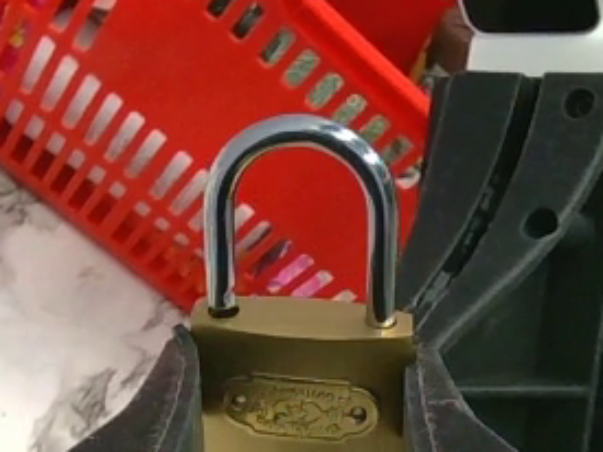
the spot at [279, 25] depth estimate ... 41.4 centimeters
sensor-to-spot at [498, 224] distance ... 19.6 centimeters
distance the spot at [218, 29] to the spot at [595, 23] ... 23.1 centimeters
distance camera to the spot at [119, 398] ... 49.2 centimeters
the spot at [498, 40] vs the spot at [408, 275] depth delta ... 5.4 centimeters
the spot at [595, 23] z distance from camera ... 23.2 centimeters
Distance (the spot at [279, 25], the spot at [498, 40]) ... 18.2 centimeters
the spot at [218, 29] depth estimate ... 42.5 centimeters
